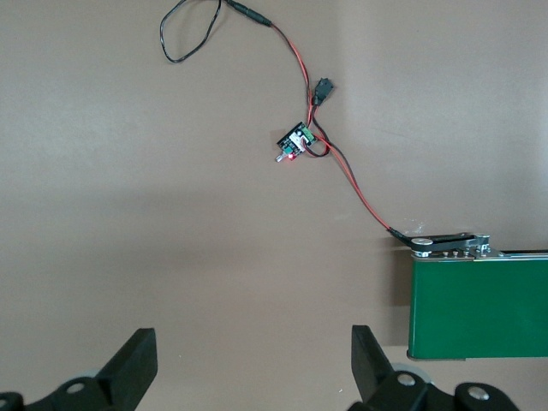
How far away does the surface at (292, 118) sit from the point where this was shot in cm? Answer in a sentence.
The surface at (292, 118) lies at roughly 49.6 centimeters from the camera.
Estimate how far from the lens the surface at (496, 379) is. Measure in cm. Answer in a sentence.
Along the camera's viewing axis, the surface at (496, 379) is 56.5 centimeters out.
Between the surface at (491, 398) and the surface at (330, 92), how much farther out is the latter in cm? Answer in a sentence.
The offset in depth of the surface at (330, 92) relative to the surface at (491, 398) is 38.8 centimeters.
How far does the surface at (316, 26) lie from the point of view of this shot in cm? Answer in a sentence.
The distance between the camera and the surface at (316, 26) comes out to 47.5 centimeters.
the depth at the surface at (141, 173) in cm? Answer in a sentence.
Seen from the camera, the surface at (141, 173) lies at a depth of 51.4 centimeters.
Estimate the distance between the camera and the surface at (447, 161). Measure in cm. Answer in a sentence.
Measured from the camera, the surface at (447, 161) is 50.4 centimeters away.
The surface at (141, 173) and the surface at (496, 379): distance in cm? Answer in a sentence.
The distance from the surface at (141, 173) to the surface at (496, 379) is 68.4 centimeters.
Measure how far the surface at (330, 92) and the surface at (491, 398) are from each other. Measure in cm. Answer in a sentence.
The vector from the surface at (330, 92) to the surface at (491, 398) has a length of 44.7 centimeters.
